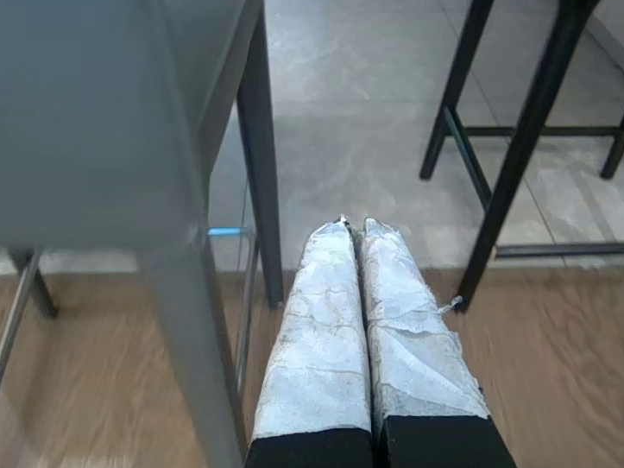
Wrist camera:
Operator: Give me the direct distance from the surface at column 470, row 167 to the surface at column 247, row 123.
Robot: 434 millimeters or so.
Operator: depth of the surface at column 570, row 223
Robot: Roughly 1101 millimeters from the viewpoint.
Operator: Estimate the camera's range to the surface at column 488, row 216.
Robot: I'd say 829 millimeters.
